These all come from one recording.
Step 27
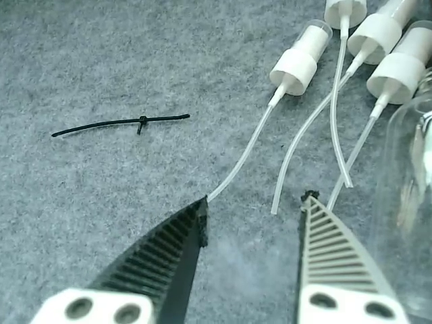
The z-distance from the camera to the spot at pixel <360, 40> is 6.6 inches.
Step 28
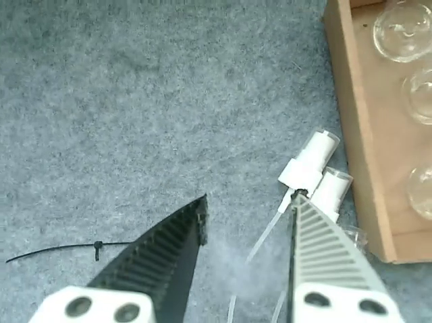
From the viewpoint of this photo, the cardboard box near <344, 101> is 7.1 inches away.
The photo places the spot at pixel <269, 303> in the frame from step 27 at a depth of 6.3 inches.
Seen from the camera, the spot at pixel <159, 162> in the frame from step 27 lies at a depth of 8.0 inches.
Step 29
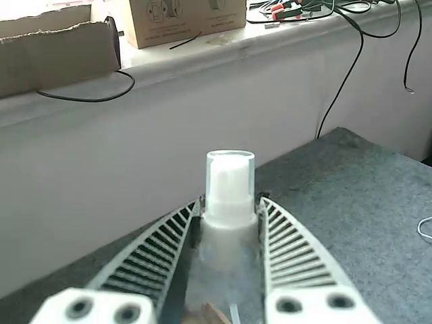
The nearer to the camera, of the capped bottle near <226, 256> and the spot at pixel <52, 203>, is the capped bottle near <226, 256>.
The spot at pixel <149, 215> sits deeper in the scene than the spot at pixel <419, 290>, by 5.3 inches.
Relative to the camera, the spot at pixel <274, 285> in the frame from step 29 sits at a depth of 3.4 inches.
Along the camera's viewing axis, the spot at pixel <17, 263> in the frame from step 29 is 16.4 inches out.
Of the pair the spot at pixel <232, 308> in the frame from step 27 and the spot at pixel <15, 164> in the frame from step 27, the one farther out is the spot at pixel <15, 164> in the frame from step 27.
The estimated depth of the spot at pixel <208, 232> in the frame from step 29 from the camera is 5.0 inches.
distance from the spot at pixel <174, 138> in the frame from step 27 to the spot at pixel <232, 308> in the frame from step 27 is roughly 4.3 inches
